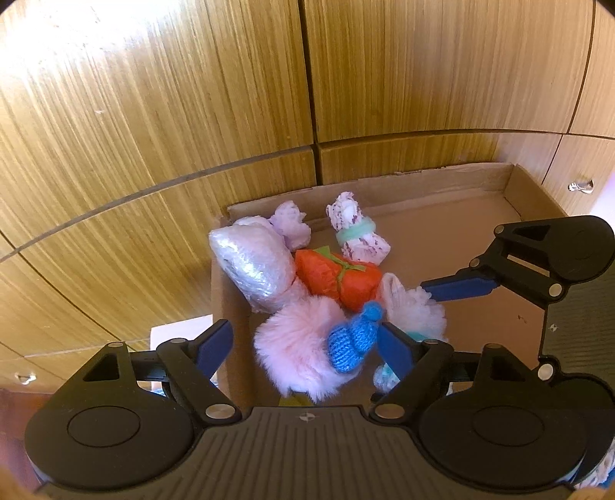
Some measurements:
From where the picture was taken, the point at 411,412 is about 2.3 in away.
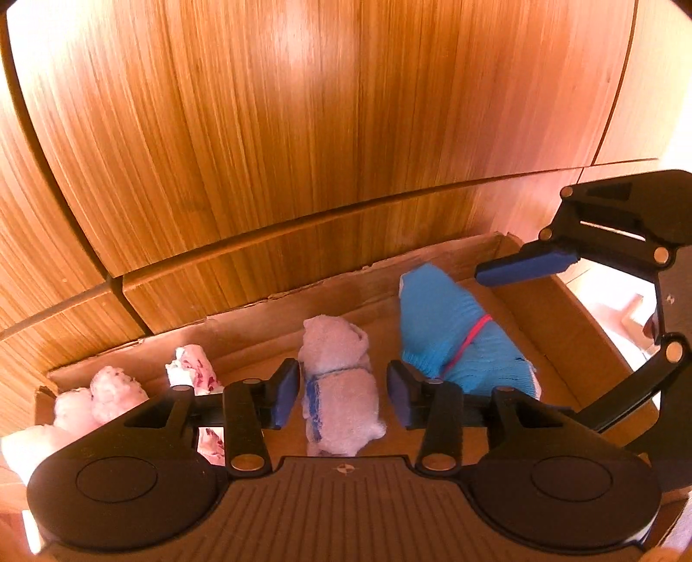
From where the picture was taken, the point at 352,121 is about 5.6 in away.
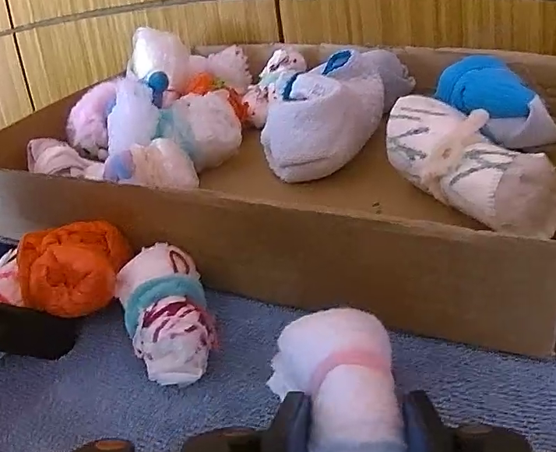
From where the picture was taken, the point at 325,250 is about 7.4 in away.
